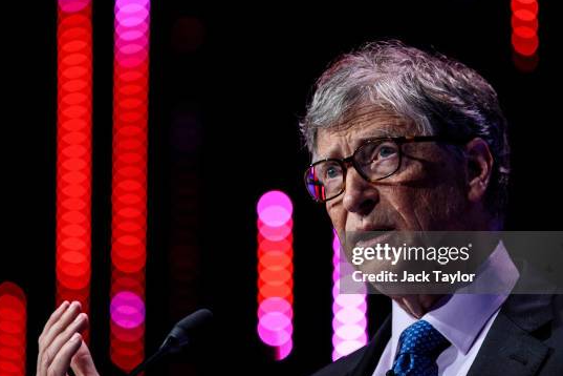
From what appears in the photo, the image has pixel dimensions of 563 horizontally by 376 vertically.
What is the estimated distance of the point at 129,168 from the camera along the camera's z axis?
6.77m

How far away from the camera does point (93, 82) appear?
684cm

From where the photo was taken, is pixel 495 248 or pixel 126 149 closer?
pixel 495 248

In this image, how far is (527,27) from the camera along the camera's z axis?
17.6ft

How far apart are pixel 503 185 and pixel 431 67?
1.11 feet

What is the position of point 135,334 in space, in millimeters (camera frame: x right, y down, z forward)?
(-579, 581, 6644)

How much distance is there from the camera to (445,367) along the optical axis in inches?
144

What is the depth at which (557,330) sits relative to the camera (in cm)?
337

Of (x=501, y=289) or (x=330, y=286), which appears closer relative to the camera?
(x=501, y=289)

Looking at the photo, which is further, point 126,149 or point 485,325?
point 126,149

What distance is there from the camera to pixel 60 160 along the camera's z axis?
6618 millimetres

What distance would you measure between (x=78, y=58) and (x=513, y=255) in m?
2.81

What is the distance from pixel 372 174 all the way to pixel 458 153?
21 cm

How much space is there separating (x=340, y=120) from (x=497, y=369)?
2.70 feet

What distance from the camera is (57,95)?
261 inches

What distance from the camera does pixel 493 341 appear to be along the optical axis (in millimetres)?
3437

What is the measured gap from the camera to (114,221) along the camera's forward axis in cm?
680

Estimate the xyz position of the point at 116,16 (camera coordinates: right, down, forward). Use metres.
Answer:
(-0.67, -0.70, 6.82)

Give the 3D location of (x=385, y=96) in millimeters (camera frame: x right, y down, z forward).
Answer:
(237, -209, 3817)

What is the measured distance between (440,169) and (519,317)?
433mm

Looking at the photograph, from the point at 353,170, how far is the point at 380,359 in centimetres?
63
